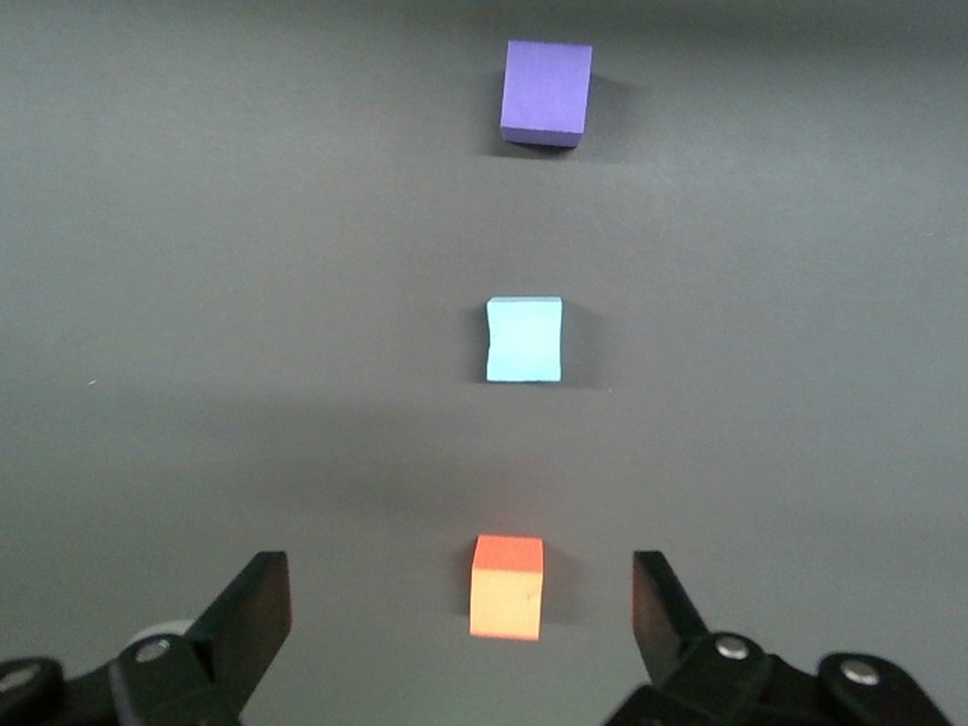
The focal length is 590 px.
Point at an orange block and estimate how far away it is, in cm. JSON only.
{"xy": [508, 563], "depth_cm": 51.2}
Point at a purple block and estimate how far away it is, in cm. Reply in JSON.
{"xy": [546, 74], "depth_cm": 42.2}
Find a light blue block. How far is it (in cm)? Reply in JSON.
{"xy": [525, 324], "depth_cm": 49.2}
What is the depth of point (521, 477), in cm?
53.6
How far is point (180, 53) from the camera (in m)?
0.491
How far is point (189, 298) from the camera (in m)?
0.530
